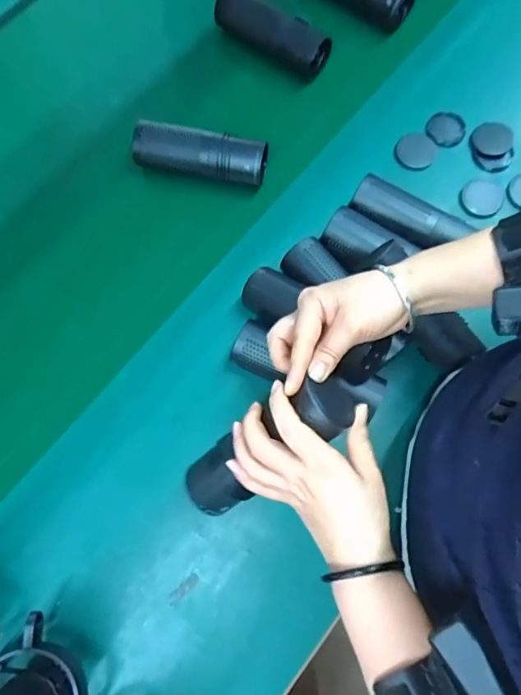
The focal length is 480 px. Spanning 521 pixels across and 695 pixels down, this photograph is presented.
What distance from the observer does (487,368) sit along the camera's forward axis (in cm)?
37.6

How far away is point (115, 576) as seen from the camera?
0.505 metres

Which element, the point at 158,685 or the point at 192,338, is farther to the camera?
the point at 192,338

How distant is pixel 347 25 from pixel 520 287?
1.829ft

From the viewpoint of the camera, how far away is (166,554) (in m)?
0.506

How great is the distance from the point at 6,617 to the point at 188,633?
0.618 ft

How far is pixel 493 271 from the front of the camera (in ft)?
1.155

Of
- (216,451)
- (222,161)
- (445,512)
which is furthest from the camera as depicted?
(222,161)

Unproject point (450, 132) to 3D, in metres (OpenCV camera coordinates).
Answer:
(0.251, -0.284, 0.631)

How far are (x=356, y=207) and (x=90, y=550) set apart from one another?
19.09 inches

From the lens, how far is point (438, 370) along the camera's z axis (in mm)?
523

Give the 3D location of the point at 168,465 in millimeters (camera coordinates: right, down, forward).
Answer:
(-103, 132, 534)

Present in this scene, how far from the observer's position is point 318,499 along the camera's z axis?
354 mm

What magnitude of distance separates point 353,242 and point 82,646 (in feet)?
1.669

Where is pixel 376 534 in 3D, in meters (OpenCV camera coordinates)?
(0.083, 0.133, 0.341)

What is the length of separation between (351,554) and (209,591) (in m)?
0.218

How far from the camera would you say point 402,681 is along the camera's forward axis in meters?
0.290

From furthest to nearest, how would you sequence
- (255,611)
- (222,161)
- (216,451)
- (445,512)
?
(222,161) > (255,611) > (216,451) > (445,512)

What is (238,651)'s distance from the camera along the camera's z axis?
481mm

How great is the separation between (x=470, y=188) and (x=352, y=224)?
0.630 ft

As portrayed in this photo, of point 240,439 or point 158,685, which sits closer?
point 240,439

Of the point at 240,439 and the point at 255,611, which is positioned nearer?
the point at 240,439

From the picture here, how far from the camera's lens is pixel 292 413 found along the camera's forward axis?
354mm
